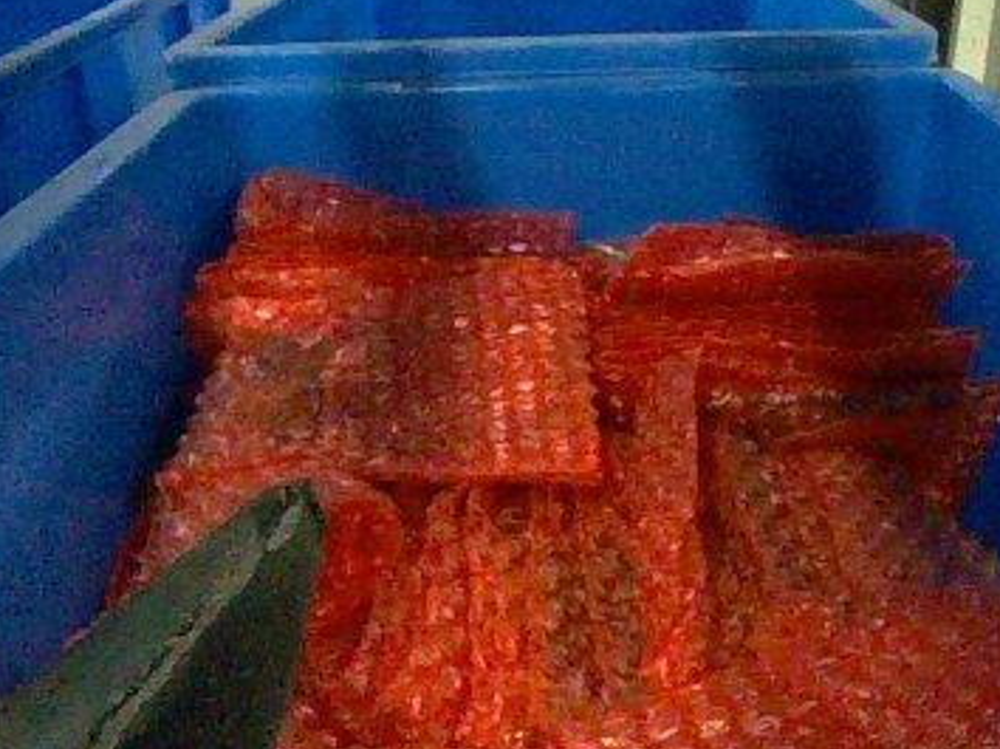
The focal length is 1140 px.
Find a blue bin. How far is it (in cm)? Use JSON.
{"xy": [481, 9], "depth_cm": 95.3}
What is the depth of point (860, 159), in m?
0.530
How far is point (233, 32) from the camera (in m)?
0.563
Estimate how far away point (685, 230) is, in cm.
43.7
